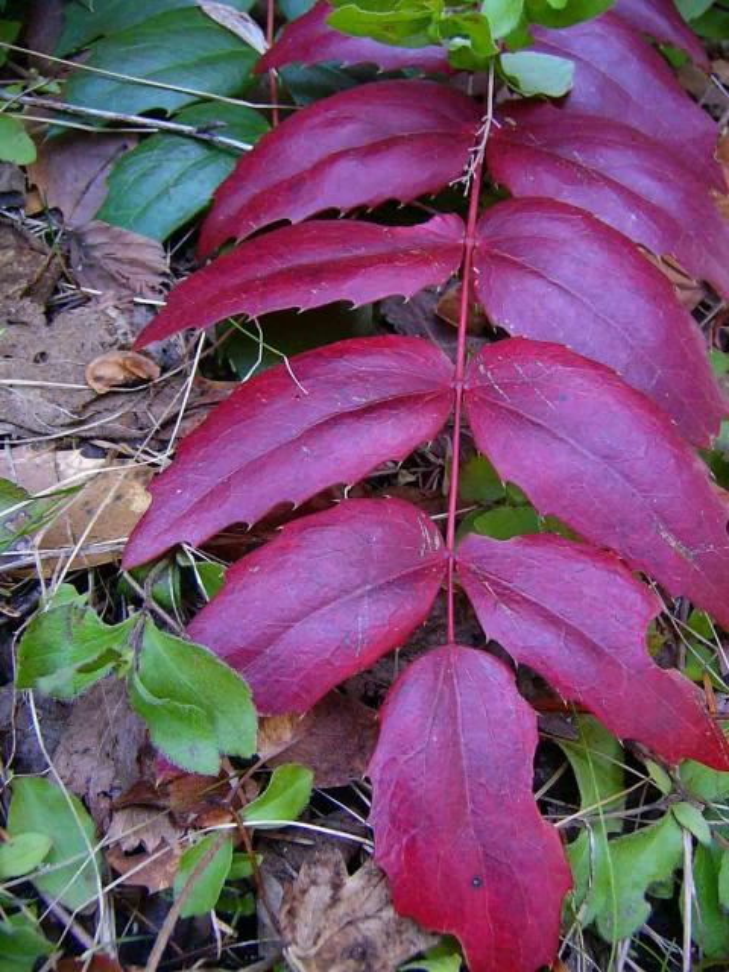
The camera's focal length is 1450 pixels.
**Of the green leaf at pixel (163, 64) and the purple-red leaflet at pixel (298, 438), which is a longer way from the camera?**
green leaf

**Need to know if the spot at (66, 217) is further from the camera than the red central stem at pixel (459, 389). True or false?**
true

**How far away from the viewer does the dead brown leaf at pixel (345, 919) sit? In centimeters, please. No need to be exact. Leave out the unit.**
22

